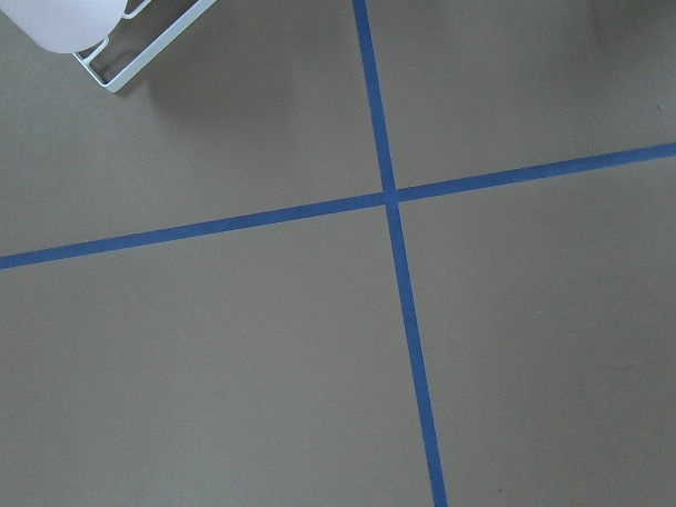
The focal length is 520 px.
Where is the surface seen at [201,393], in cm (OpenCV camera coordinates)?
(-10.6, 10.8, 40.2)

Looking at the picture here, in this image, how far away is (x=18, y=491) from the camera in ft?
1.351

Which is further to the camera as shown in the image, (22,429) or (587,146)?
(22,429)

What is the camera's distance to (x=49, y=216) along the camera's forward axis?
41.3 centimetres

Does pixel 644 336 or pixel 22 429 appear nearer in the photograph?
pixel 644 336

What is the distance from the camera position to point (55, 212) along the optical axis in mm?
413

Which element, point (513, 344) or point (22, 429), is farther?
point (22, 429)

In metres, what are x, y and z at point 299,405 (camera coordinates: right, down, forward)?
(-0.029, 0.116, 0.396)

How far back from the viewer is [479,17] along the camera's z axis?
391mm

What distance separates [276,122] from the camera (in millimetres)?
401

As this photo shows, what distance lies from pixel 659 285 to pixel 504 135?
0.158 meters

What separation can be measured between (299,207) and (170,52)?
16.1cm

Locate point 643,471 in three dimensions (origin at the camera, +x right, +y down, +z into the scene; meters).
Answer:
(0.223, 0.160, 0.377)

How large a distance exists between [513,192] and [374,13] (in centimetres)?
17.3

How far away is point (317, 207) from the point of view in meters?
0.398

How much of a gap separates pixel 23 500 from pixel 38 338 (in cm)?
13.1

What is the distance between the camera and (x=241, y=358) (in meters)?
0.400

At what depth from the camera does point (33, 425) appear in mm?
412

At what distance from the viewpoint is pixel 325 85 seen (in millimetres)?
399

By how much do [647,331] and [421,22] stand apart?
0.285 meters

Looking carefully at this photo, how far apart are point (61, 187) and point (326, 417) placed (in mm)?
278
